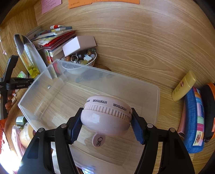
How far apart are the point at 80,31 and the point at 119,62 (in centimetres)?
16.4

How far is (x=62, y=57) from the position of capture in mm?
222

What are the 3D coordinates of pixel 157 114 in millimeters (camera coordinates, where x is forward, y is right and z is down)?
(100, 75, 38)

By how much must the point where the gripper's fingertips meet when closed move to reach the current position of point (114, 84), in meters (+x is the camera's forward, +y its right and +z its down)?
(0.043, 0.016, -0.045)

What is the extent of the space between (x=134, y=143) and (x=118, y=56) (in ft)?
0.76

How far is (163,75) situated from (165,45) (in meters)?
0.10

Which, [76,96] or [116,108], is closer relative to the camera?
[116,108]

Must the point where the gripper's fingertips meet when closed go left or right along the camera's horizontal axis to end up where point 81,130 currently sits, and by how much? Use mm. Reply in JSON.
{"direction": "left", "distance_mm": 55}

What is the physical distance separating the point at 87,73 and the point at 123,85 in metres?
0.08

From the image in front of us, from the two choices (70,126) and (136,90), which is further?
(136,90)

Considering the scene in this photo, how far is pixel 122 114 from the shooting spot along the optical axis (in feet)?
0.27

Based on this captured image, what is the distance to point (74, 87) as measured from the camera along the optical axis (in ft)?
0.75

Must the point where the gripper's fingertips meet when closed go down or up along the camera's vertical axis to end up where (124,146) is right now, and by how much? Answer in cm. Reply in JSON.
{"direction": "down", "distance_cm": 8.1}

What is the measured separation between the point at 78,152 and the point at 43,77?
0.638ft

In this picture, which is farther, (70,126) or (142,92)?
(142,92)

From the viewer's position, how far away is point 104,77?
6.66 inches

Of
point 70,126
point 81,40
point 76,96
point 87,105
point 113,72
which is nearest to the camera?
point 70,126

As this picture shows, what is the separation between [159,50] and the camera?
0.532 ft

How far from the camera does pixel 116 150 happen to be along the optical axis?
5.16 inches

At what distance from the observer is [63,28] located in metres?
0.18

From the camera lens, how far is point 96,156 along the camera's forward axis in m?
0.12

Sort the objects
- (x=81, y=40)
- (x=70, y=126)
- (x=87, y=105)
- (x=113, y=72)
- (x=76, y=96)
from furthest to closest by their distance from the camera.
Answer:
(x=76, y=96) > (x=81, y=40) > (x=113, y=72) > (x=87, y=105) > (x=70, y=126)

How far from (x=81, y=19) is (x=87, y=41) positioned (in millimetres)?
84

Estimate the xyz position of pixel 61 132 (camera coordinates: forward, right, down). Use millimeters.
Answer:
(61, -41, 41)

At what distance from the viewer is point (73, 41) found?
0.17 metres

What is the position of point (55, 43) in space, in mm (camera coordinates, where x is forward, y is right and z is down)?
(167, -138, -121)

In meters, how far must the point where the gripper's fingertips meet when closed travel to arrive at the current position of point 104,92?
0.09
